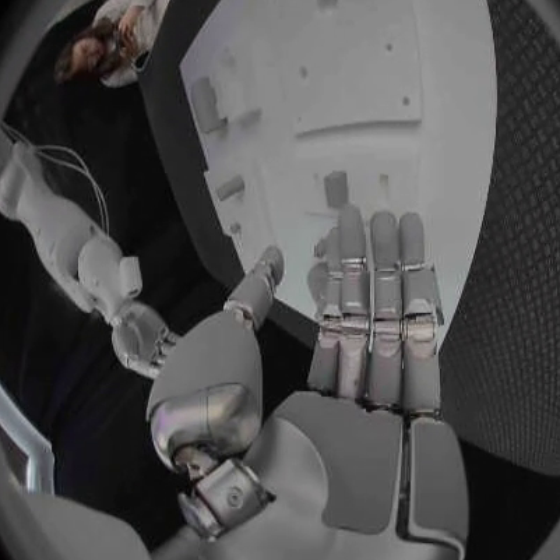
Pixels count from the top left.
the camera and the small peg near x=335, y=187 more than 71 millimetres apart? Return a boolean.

true

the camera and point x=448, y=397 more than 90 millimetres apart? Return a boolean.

true

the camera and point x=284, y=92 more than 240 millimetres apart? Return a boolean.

false

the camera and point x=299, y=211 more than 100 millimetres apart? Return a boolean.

true

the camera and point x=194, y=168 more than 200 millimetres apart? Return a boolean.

true

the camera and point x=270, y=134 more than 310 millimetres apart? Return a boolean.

false

